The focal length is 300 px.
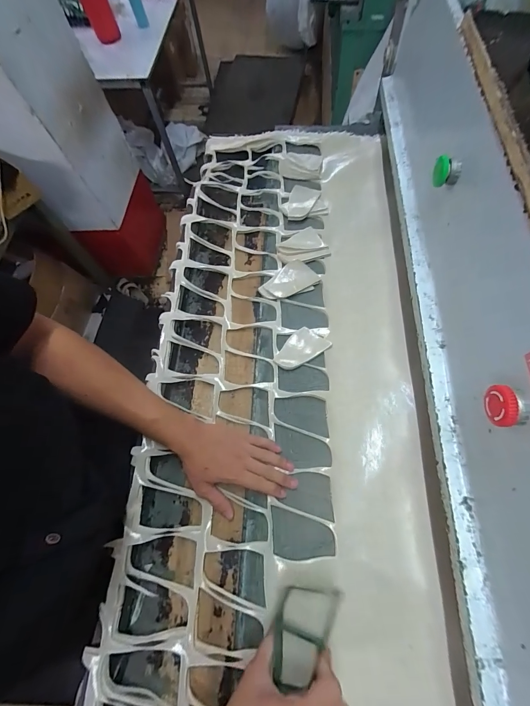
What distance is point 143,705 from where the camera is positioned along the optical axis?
0.385 m

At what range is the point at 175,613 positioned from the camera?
43.7cm

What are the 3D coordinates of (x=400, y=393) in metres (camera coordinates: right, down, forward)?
(0.229, 0.066, 0.499)

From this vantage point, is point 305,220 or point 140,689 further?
point 305,220

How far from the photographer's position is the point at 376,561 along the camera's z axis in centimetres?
43.1

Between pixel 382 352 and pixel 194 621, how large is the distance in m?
0.478

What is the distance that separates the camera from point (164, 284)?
197.8 cm

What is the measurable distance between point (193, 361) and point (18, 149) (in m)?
1.391

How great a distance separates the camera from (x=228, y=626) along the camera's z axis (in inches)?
16.76

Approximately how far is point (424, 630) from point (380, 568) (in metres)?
0.080

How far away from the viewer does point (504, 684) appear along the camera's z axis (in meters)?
0.296

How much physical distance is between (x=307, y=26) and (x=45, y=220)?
1.535 meters

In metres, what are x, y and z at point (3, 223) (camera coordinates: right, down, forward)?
(-0.988, -0.500, 1.208)

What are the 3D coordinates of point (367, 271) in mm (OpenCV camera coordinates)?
(205, -163, 583)

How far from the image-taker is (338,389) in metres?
0.516

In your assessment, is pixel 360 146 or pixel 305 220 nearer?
pixel 305 220

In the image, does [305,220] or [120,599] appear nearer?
[120,599]

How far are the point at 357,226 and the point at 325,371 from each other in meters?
0.336

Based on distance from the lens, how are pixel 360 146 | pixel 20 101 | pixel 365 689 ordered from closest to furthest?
pixel 365 689
pixel 360 146
pixel 20 101

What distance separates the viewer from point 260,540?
1.466 feet

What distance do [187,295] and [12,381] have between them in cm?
35.3

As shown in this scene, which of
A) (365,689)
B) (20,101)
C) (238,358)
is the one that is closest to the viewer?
(365,689)

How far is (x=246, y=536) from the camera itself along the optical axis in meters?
0.461
